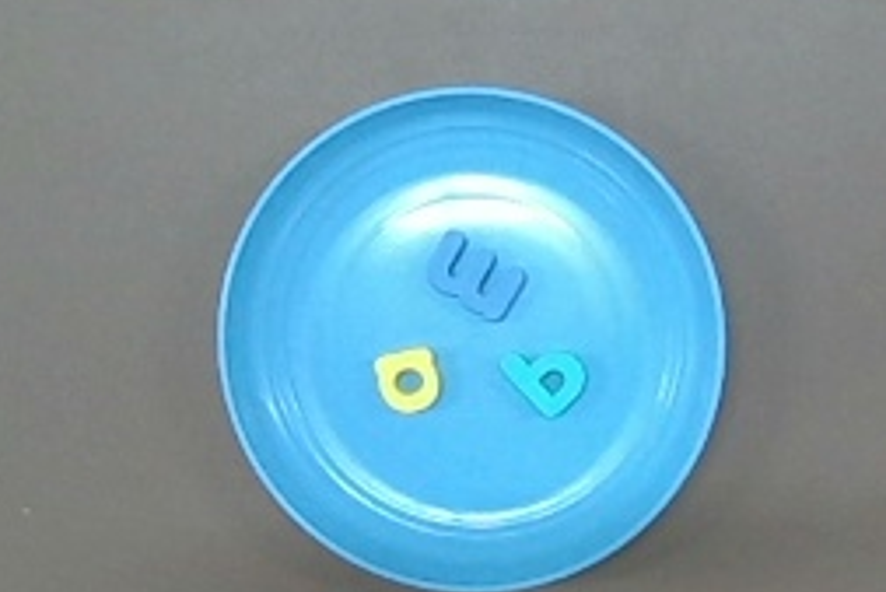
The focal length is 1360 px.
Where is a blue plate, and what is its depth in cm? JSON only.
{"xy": [474, 317], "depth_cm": 54.5}
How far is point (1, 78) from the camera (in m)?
0.54
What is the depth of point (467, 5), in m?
0.54
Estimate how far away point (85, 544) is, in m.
0.57
